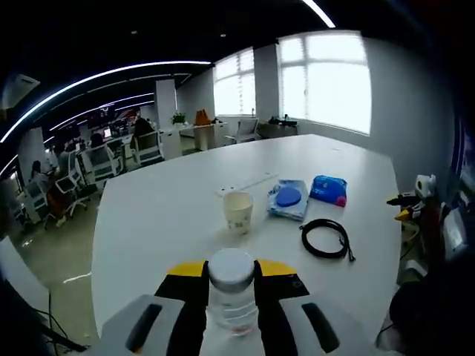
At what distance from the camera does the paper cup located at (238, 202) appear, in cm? 36.8 centimetres
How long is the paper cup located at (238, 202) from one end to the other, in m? 0.100 metres
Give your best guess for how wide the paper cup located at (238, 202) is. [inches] 2.3 inches
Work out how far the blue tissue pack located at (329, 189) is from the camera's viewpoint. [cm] 45.7 centimetres
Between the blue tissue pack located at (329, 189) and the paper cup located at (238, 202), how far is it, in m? 0.313 metres
